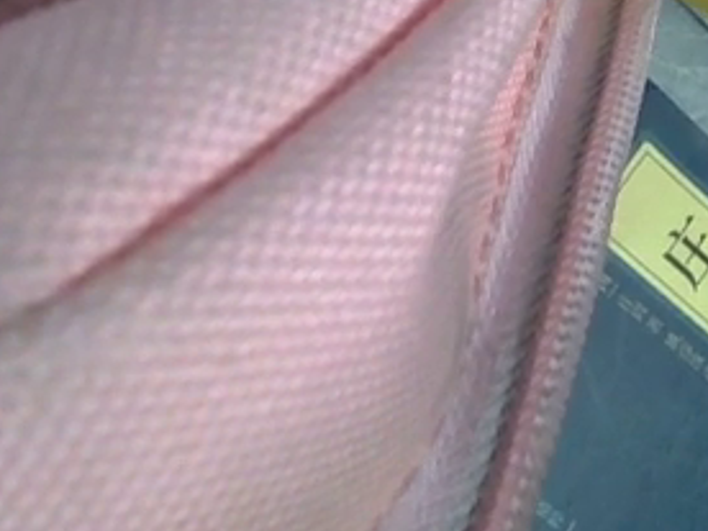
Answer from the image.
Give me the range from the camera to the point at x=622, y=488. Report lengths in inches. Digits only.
11
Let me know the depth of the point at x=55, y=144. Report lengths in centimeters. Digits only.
6
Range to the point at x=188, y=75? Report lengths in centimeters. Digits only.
6
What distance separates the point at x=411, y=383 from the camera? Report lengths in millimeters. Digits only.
75
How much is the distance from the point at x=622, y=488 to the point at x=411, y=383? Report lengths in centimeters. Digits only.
22
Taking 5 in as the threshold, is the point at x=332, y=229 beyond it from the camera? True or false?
false
